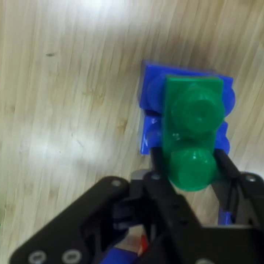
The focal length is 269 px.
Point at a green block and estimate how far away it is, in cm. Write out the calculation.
Position in the image: (194, 132)
Opposite edges: (190, 191), (194, 77)
Size in pixels = √((194 - 190)² + (191 - 77)²) = 114 px
True size ≈ 6.3 cm
Depth = focal length · true size / size in pixels = 269 · 6.3 / 114 = 14.9 cm
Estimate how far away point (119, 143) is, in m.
0.242
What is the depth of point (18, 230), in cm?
26.8
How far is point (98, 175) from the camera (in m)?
0.252
